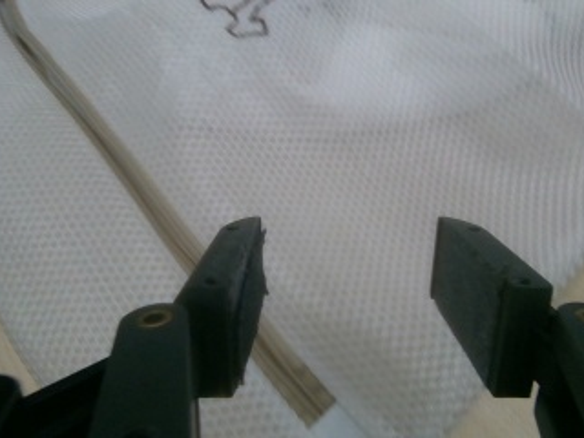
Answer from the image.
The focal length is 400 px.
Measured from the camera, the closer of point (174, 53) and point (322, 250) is point (322, 250).
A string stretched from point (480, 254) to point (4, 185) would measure 23 centimeters.
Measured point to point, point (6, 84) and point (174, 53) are 10 centimeters apart.
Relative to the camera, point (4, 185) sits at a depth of 21 centimeters.
